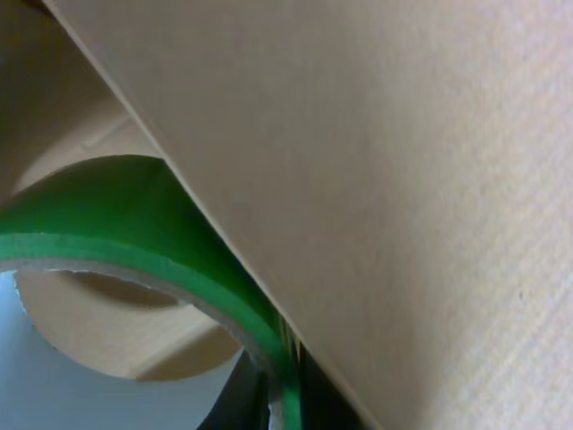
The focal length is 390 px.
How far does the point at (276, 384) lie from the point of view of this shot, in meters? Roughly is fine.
0.08 m
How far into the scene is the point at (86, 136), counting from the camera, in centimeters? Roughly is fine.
15 cm
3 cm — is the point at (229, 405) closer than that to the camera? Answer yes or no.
no
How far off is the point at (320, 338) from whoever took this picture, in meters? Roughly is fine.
0.07 m
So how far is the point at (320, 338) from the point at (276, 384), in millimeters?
15 mm
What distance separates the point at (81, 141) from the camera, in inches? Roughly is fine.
6 in
